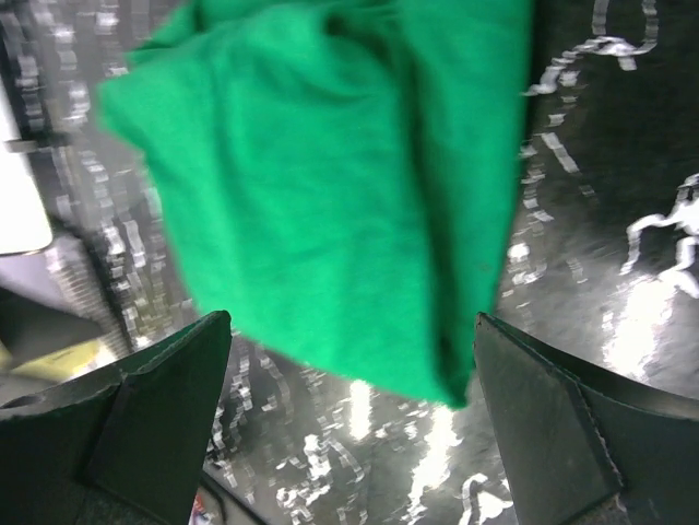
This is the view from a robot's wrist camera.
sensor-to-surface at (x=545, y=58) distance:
15 centimeters
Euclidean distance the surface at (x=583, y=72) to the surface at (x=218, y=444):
51 centimeters
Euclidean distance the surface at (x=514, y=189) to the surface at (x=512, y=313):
6 centimeters
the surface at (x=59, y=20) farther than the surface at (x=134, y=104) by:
13 centimeters
